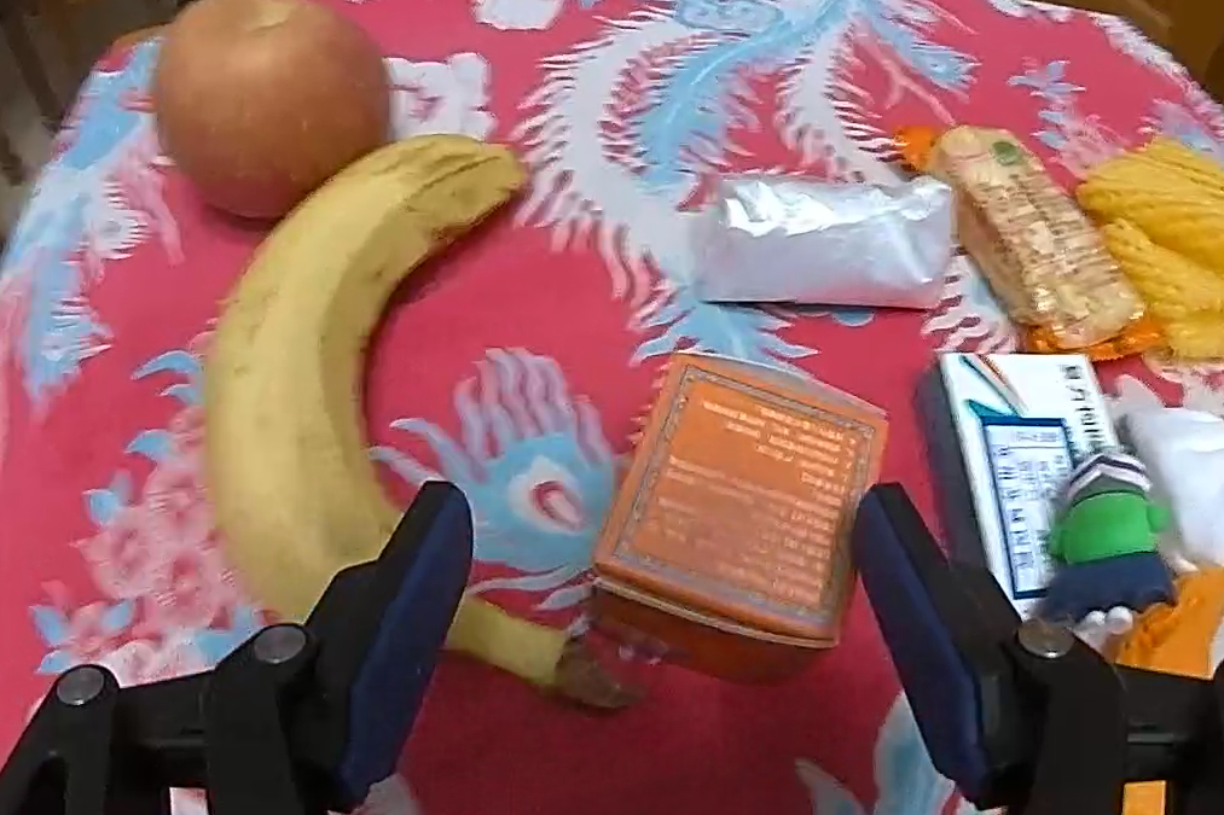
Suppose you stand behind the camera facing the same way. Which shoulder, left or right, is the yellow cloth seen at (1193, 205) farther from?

Left.

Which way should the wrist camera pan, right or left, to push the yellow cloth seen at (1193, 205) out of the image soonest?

Left.

